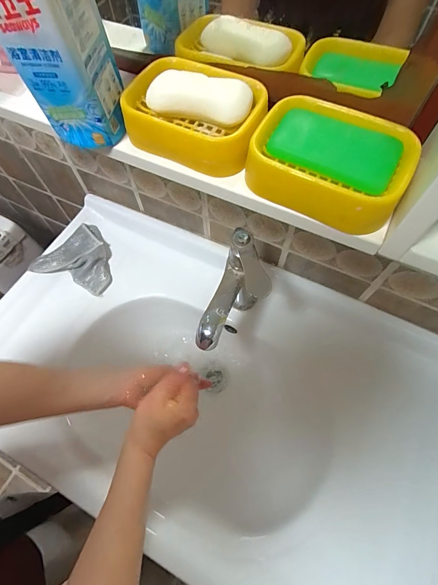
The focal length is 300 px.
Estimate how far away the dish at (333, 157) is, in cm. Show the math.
Edge pixels: (256, 128), (405, 191)
Actual span ≈ 13.2 cm
Span in the image = √((405 - 256)² + (191 - 128)²) = 162 px
Depth = focal length · actual span / span in the image = 300 · 13.2 / 162 = 24.4 cm
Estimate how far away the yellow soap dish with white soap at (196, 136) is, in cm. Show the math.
Edge pixels: (125, 88), (252, 136)
Actual span ≈ 12.2 cm
Span in the image = √((252 - 125)² + (136 - 88)²) = 136 px
Depth = focal length · actual span / span in the image = 300 · 12.2 / 136 = 26.9 cm
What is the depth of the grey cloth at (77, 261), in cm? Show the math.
Edge pixels: (38, 257), (110, 284)
Actual span ≈ 15.3 cm
Span in the image = √((110 - 38)² + (284 - 257)²) = 77 px
Depth = focal length · actual span / span in the image = 300 · 15.3 / 77 = 59.6 cm
